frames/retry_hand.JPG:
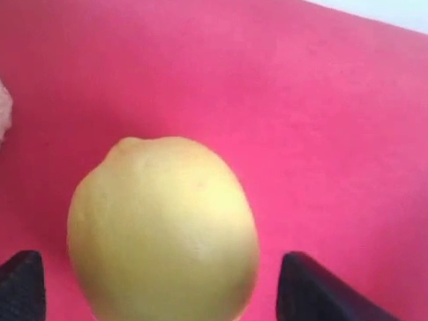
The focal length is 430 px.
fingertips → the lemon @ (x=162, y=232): 2.0 cm
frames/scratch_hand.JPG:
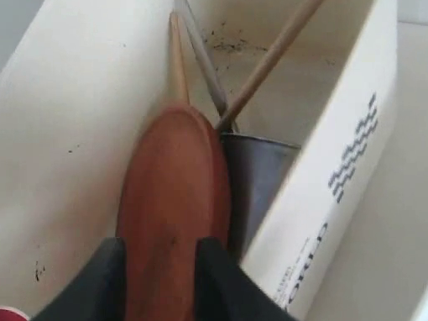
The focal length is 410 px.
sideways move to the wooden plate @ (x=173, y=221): Right by 0.8 cm
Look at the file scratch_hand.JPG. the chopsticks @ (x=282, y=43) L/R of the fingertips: Right
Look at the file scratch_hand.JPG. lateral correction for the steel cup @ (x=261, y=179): Right
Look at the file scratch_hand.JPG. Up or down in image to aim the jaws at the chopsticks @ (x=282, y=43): Up
